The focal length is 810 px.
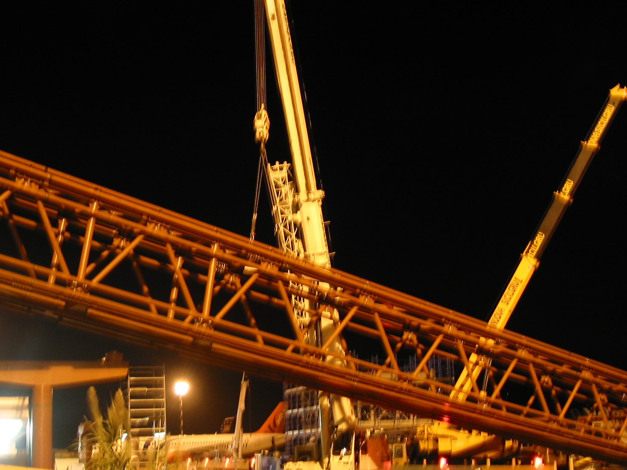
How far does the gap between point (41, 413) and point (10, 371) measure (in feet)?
6.21

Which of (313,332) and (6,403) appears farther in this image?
(6,403)

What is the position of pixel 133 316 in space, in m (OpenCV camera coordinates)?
(-3.76, 1.71, 16.77)

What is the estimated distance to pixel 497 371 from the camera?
22534mm

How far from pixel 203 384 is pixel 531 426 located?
41.8 metres

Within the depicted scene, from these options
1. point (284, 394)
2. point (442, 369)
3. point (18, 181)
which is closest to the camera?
point (18, 181)

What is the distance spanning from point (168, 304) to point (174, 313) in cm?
31

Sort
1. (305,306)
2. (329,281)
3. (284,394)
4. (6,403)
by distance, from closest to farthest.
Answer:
(329,281), (305,306), (6,403), (284,394)

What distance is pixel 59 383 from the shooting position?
2956 cm

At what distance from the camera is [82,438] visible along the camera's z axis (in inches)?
1237

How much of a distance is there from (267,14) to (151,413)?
2743cm

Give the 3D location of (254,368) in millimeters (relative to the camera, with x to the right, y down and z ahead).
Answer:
(-1351, 3079, 18475)

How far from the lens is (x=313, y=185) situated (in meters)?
24.7

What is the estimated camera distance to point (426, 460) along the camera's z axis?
35.0 m

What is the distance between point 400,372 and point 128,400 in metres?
26.5

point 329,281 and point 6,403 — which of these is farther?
point 6,403

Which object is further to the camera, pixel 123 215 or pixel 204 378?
pixel 204 378

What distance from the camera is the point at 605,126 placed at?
126 feet

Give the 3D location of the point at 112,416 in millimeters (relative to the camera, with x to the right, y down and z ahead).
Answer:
(-2572, 2325, 10253)

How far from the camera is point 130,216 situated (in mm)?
17749

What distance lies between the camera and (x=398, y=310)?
67.5 ft

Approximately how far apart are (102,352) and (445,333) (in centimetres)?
3333

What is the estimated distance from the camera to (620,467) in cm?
3233
